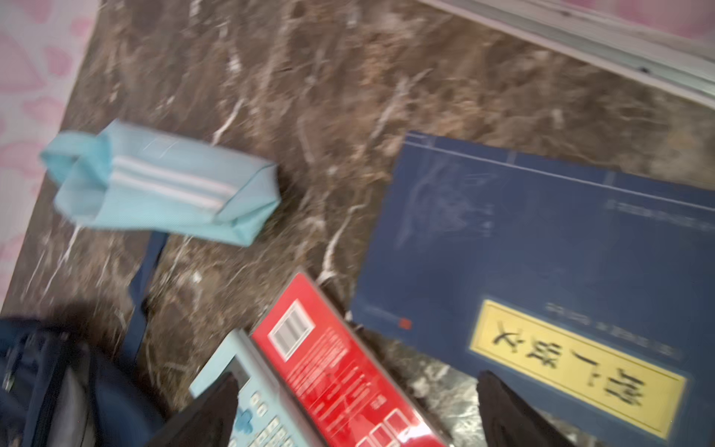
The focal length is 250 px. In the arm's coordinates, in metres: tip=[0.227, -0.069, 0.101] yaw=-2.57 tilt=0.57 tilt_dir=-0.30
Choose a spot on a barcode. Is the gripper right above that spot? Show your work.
Barcode: pixel (286, 336)
Spot straight below the gripper: (398, 300)
Offset right in the image ≈ -0.093 m
Offset up in the image ≈ -0.041 m
Image right, in the arm's axes = (cos(yaw), sin(yaw)) = (cos(-2.57), sin(-2.57)) = (-0.841, -0.541)
Image up, in the arm's axes = (-sin(yaw), cos(yaw)) = (0.541, -0.841)
Move = offset right × image right + offset up × image up = -0.093 × (-0.841, -0.541) + (-0.041) × (0.541, -0.841) = (0.056, 0.085) m
New position = tip + move = (0.227, -0.069) + (0.056, 0.085) = (0.283, 0.016) m
Distance to move = √(0.056² + 0.085²) = 0.102 m
Lined up (within 0.02 m)? 0.102 ≥ 0.02, so no
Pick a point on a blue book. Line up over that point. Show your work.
Blue book: pixel (540, 267)
Spot straight below the gripper: (398, 300)
Offset right in the image ≈ 0.082 m
Offset up in the image ≈ 0.024 m
Image right, in the arm's axes = (cos(yaw), sin(yaw)) = (cos(-2.57), sin(-2.57)) = (-0.841, -0.541)
Image up, in the arm's axes = (-sin(yaw), cos(yaw)) = (0.541, -0.841)
Move = offset right × image right + offset up × image up = 0.082 × (-0.841, -0.541) + 0.024 × (0.541, -0.841) = (-0.056, -0.065) m
New position = tip + move = (0.227, -0.069) + (-0.056, -0.065) = (0.171, -0.134) m
Distance to move = √((-0.056)² + (-0.065)²) = 0.086 m
Lined up already (within 0.02 m)? 0.086 ≥ 0.02, so no
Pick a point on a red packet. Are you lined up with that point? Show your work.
Red packet: pixel (358, 407)
Spot straight below the gripper: (398, 300)
Offset right in the image ≈ -0.029 m
Offset up in the image ≈ -0.078 m
Image right, in the arm's axes = (cos(yaw), sin(yaw)) = (cos(-2.57), sin(-2.57)) = (-0.841, -0.541)
Image up, in the arm's axes = (-sin(yaw), cos(yaw)) = (0.541, -0.841)
Move = offset right × image right + offset up × image up = -0.029 × (-0.841, -0.541) + (-0.078) × (0.541, -0.841) = (-0.018, 0.081) m
New position = tip + move = (0.227, -0.069) + (-0.018, 0.081) = (0.209, 0.012) m
Distance to move = √((-0.018)² + 0.081²) = 0.083 m
Lined up (within 0.02 m)? 0.083 ≥ 0.02, so no
